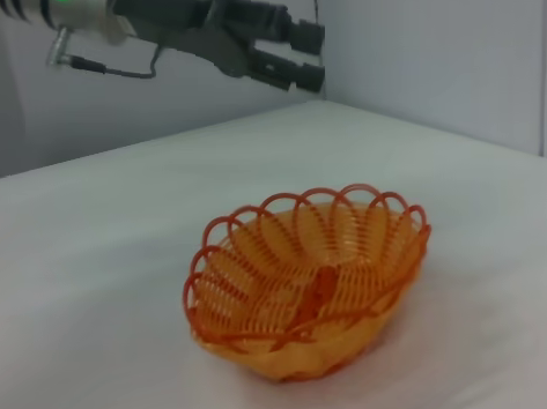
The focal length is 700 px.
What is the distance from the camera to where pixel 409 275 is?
373mm

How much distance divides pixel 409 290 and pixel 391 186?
197mm

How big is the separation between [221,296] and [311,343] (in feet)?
0.334

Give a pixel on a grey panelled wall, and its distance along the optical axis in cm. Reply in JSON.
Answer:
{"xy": [436, 22], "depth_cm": 74.3}

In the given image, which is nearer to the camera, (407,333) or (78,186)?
(407,333)

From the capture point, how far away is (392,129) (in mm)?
817

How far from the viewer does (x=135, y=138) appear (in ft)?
3.172

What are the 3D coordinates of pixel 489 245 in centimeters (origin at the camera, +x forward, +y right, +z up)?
(50.5, 15.4, -2.9)

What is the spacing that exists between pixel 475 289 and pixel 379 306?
122mm

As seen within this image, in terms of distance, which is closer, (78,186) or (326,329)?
(326,329)

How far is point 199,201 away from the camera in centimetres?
67.7

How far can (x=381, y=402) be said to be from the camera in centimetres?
35.8

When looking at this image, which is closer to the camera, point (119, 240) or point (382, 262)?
point (382, 262)

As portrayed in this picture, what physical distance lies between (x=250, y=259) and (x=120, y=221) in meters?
0.228

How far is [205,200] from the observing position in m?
0.679

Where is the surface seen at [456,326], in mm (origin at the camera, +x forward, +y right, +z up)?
(414, 107, -71)

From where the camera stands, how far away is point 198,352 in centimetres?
42.4

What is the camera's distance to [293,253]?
48.7 cm
